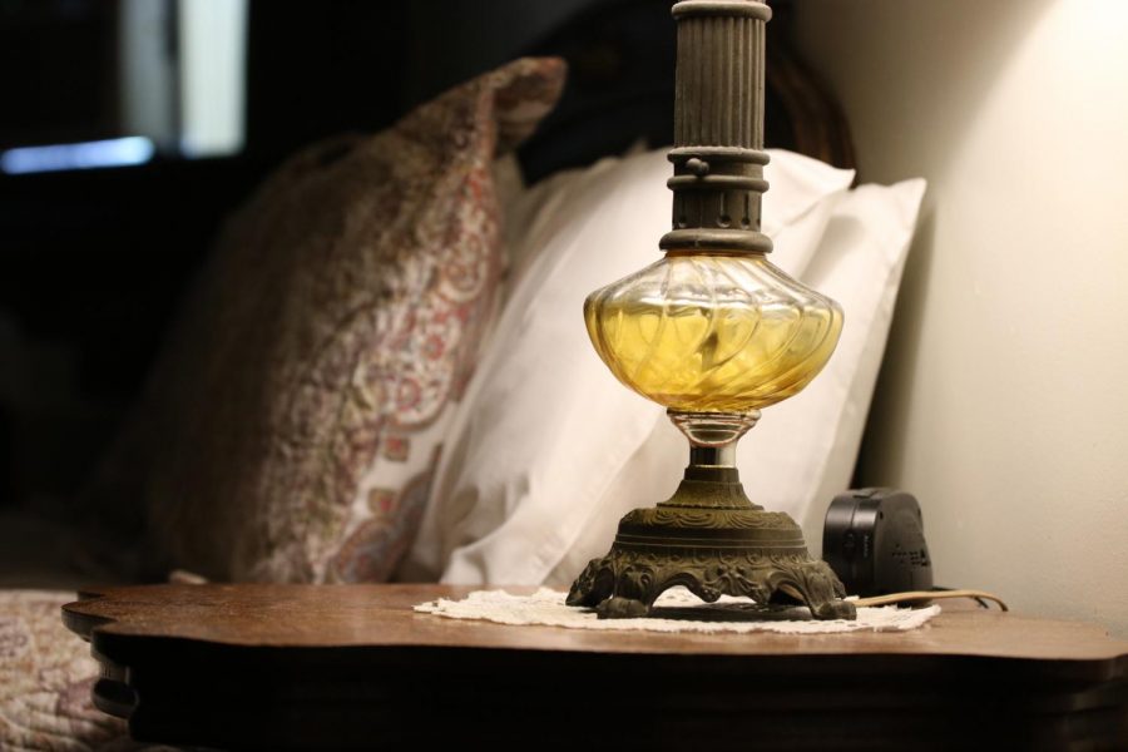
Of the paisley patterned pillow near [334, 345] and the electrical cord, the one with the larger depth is the paisley patterned pillow.
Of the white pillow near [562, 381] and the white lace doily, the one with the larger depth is the white pillow.
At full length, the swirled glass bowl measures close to 0.14m.
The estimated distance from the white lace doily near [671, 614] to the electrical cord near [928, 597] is 0.19m.
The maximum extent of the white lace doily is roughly 0.29m.
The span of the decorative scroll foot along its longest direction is 0.15m.
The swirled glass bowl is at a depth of 1.38m.
